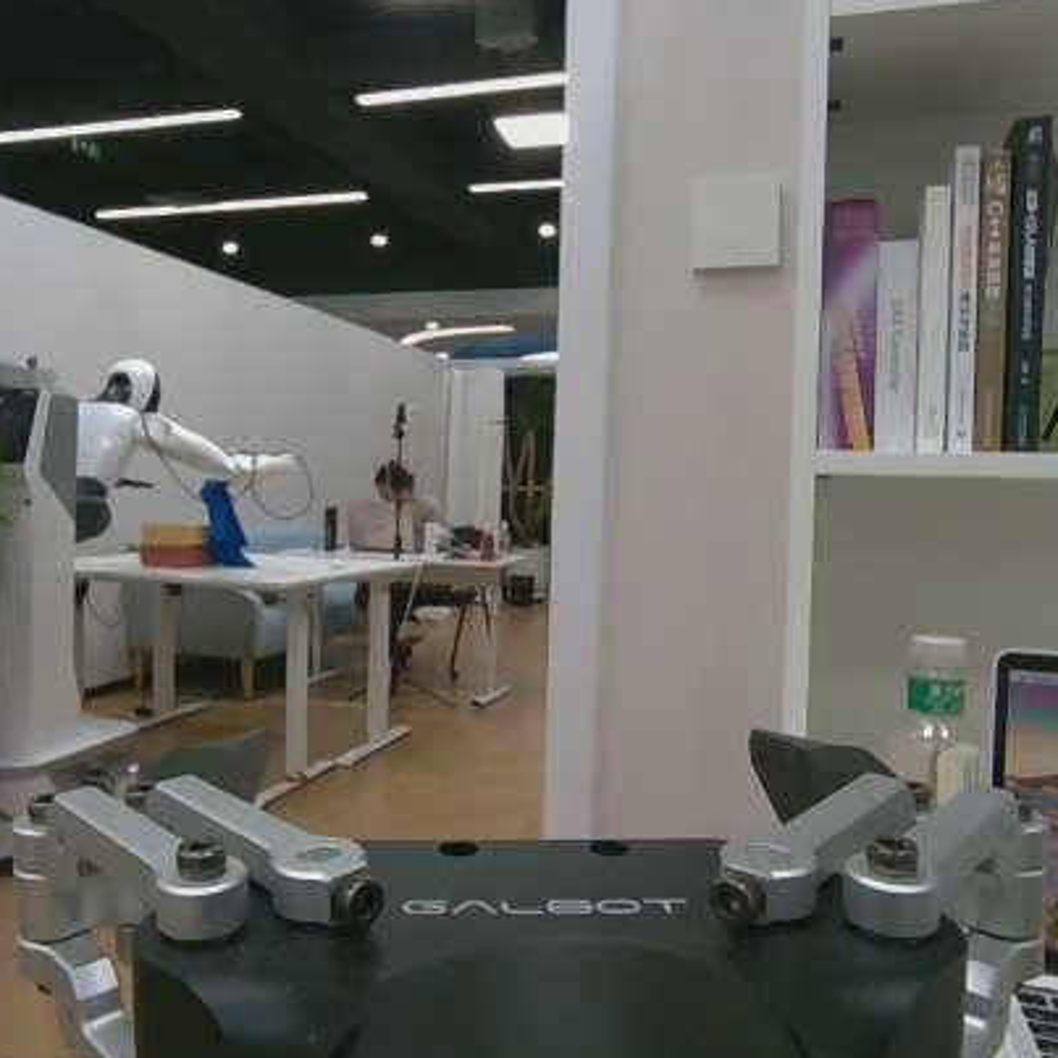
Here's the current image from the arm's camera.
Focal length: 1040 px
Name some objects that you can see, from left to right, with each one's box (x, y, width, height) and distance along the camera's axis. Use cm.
brown box: [139, 522, 74, 45]; 354.9 cm
silver laptop: [347, 501, 68, 50]; 488.1 cm
white light switch: [690, 173, 92, 97]; 103.8 cm
book: [819, 200, 60, 252]; 83.2 cm
book: [874, 242, 47, 212]; 82.0 cm
clear plastic bottle: [887, 635, 92, 174]; 76.9 cm
book: [916, 186, 37, 268]; 80.3 cm
book: [945, 144, 37, 310]; 79.7 cm
book: [974, 150, 39, 302]; 79.1 cm

